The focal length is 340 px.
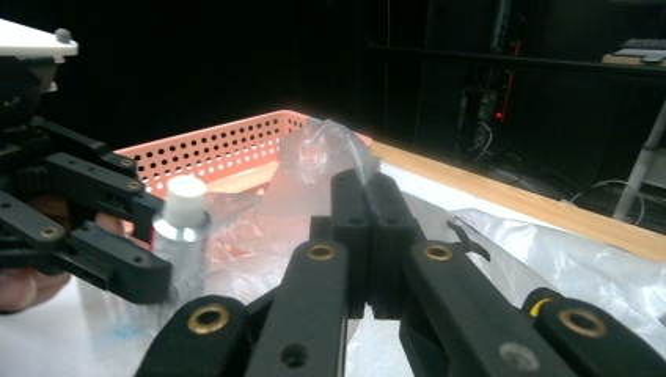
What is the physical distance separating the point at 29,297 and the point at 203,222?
0.260 ft

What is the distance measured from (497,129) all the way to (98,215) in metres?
2.052

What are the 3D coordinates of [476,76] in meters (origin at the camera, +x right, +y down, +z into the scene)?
(0.785, -0.610, 1.851)

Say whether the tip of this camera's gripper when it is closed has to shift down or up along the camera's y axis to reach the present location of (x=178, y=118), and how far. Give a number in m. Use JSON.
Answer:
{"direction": "up", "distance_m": 0.234}

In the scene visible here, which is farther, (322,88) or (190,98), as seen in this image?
(322,88)

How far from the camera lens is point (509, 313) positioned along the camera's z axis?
0.054 meters

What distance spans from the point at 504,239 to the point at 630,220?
1.417 meters

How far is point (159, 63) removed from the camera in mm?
1018

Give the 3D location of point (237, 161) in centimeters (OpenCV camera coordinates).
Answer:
(-14.8, -4.3, 53.8)

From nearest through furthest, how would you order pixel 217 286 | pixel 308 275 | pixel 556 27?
pixel 308 275
pixel 217 286
pixel 556 27

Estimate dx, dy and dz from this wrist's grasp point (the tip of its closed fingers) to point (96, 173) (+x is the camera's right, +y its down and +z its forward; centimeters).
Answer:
(-12.5, -1.4, 5.5)

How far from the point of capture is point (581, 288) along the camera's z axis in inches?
11.30

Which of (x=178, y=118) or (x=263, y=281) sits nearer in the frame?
(x=263, y=281)

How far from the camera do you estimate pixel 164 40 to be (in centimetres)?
100.8

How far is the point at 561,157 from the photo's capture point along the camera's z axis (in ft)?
5.363

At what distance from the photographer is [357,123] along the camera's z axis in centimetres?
159.8

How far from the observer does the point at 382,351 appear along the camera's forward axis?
0.842 ft

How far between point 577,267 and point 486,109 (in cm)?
173.5

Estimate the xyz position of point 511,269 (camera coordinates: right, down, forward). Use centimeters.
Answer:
(16.7, 7.6, 31.7)

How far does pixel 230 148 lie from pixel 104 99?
0.671 m

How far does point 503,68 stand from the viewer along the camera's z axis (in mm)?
1032

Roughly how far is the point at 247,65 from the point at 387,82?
2.093 ft

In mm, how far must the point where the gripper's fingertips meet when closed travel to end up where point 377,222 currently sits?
31

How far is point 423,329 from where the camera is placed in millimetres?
72

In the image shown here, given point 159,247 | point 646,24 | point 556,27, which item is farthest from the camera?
point 556,27

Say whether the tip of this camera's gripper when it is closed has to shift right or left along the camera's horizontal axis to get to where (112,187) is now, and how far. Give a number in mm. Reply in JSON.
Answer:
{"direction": "left", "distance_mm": 115}

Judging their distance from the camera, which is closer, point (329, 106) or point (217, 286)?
point (217, 286)
